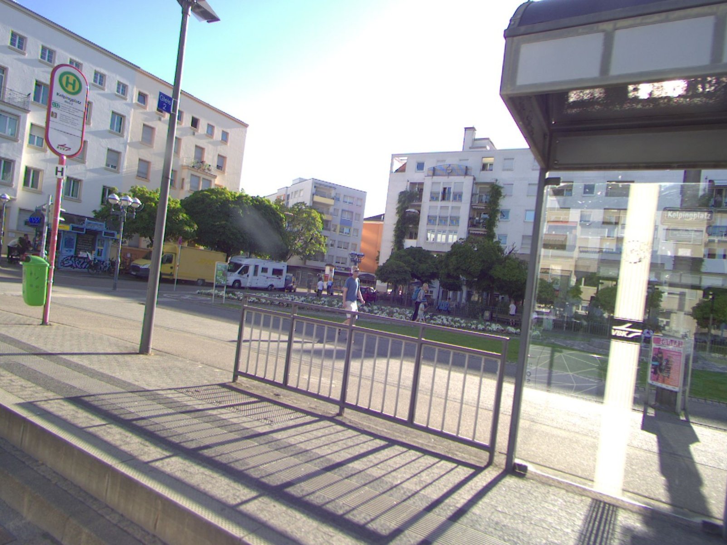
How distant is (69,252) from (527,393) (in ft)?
99.1

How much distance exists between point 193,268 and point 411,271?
61.2 feet

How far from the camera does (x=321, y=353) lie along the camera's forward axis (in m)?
9.01

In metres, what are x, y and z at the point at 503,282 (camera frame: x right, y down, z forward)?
(10.32, 0.75, 33.35)

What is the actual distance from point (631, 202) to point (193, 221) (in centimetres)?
3832

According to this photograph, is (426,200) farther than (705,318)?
Yes

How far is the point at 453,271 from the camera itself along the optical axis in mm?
30530

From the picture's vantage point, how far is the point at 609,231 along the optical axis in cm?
4639

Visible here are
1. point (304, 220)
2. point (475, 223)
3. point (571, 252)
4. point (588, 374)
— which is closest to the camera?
point (588, 374)

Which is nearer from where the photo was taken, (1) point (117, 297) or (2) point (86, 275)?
(1) point (117, 297)

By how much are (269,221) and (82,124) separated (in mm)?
34226

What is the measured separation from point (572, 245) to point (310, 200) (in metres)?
45.8

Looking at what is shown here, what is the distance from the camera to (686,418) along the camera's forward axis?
7497 mm

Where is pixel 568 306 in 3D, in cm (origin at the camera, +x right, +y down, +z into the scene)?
(2250, 359, 4953)

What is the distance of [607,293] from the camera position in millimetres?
28792

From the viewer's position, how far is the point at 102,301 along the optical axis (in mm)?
14215

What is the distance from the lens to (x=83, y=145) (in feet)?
23.9

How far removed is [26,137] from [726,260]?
5974 centimetres

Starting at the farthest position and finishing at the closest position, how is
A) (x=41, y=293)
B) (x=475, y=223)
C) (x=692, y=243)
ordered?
(x=475, y=223) → (x=692, y=243) → (x=41, y=293)

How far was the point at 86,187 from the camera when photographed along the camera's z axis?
3835 centimetres

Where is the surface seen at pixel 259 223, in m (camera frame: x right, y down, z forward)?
(-9.25, -4.23, 39.91)

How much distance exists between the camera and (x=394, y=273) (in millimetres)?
36471

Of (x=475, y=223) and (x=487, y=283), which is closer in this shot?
(x=487, y=283)
